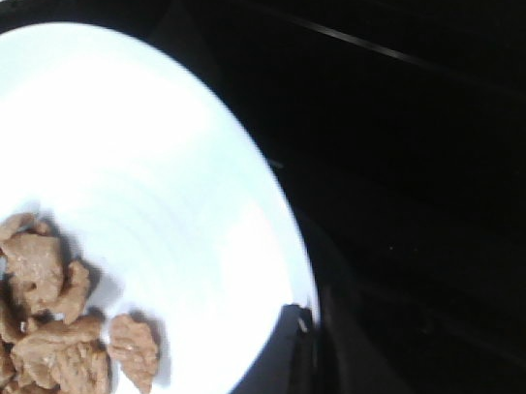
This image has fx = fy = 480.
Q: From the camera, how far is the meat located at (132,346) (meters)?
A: 0.151 meters
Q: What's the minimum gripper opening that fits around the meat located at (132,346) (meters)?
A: 0.013 meters
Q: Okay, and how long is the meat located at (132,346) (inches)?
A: 0.9 inches
